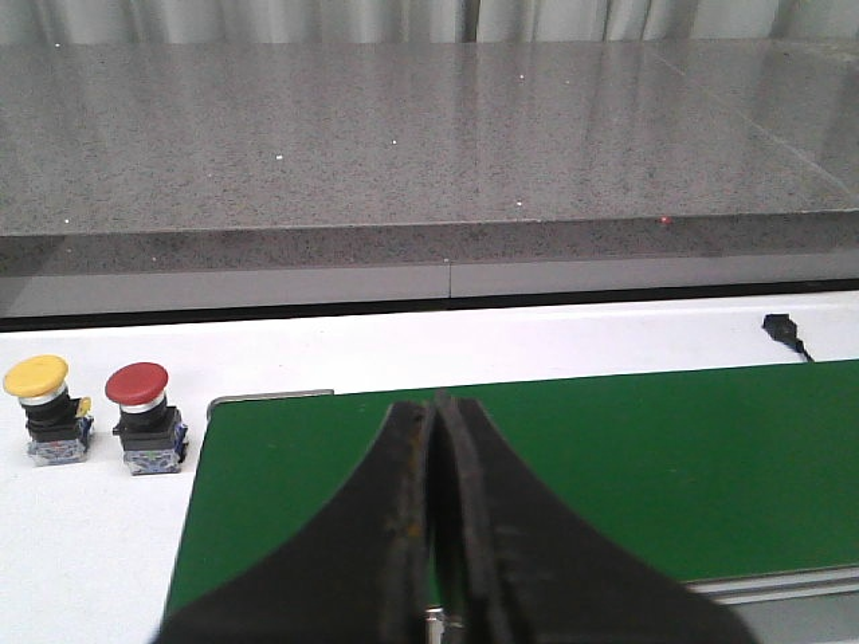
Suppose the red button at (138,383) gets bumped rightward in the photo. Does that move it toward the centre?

yes

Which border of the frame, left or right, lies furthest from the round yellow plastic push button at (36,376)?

right

